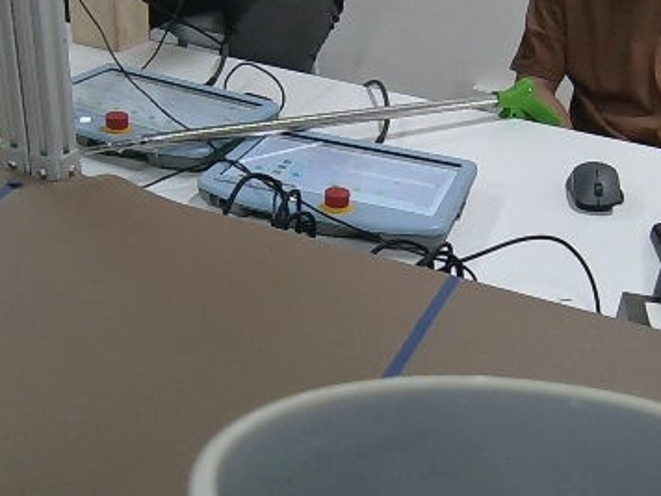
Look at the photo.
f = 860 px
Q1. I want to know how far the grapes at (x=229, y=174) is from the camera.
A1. This photo doesn't show any grapes.

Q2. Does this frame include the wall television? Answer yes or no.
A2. no

